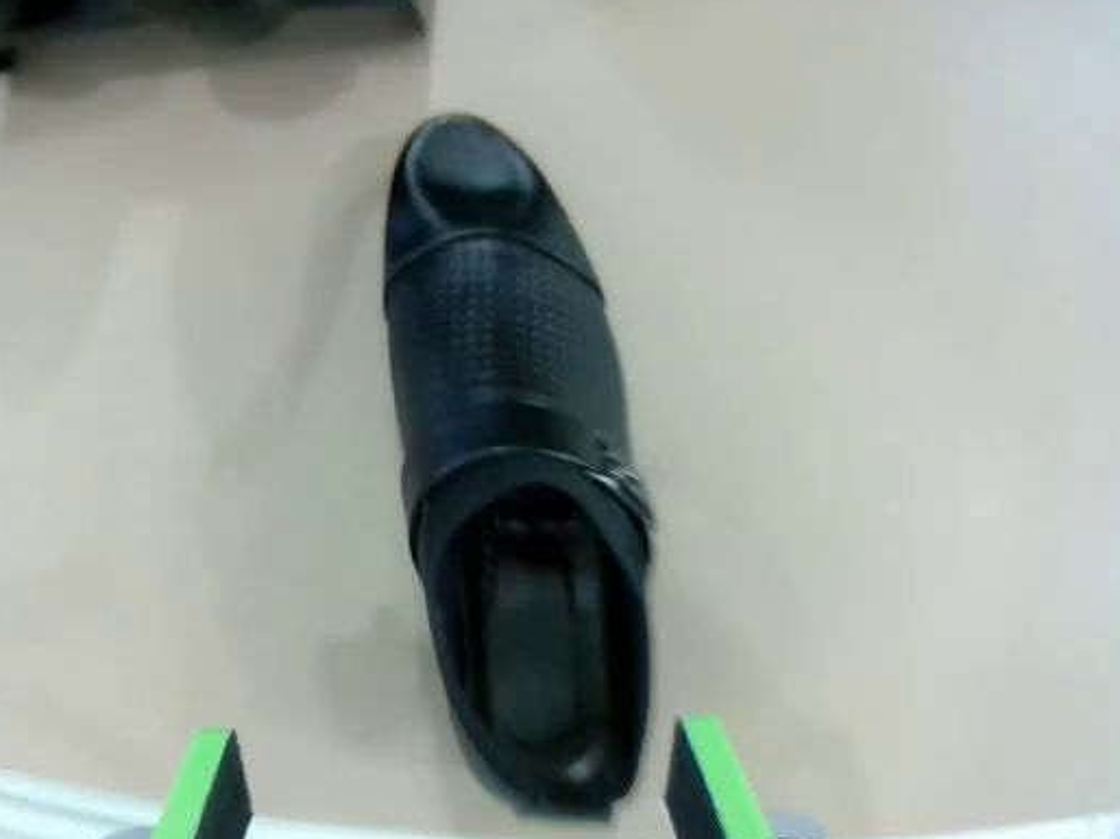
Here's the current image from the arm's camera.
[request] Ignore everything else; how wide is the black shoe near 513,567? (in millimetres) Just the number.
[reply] 77
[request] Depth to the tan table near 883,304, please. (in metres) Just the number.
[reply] 0.313
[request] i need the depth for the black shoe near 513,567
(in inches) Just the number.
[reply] 9.5
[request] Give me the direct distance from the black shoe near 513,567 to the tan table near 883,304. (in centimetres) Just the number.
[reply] 22.3
